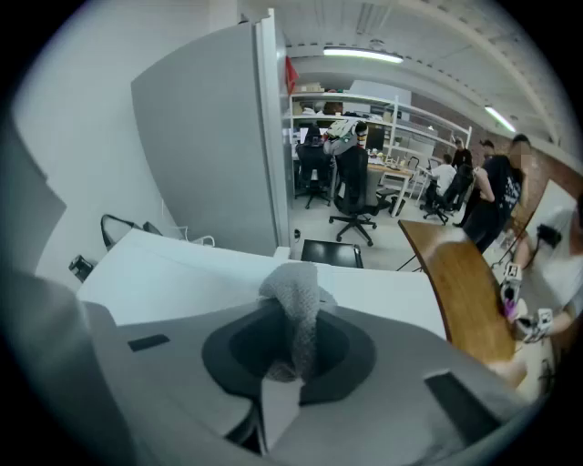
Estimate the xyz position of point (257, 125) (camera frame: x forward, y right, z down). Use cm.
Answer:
(34.1, -10.5, -31.6)

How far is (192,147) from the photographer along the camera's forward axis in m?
0.37

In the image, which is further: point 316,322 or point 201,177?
point 201,177

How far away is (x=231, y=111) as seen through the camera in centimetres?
30.5

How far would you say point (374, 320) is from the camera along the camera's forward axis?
0.200 feet

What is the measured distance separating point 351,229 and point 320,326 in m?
1.78

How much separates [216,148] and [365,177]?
1.16 meters

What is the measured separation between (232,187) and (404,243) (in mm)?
2030

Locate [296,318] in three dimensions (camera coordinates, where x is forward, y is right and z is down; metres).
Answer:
(0.083, 0.003, 0.058)

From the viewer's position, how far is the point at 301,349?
79 millimetres

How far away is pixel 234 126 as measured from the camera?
340 mm

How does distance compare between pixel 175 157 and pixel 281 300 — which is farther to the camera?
pixel 175 157

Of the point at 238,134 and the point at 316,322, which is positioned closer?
the point at 316,322

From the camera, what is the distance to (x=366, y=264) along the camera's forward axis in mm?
1352

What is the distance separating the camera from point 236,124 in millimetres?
335

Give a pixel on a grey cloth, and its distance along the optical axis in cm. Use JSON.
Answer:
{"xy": [293, 308], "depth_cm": 8.6}

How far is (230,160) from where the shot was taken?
0.42 meters
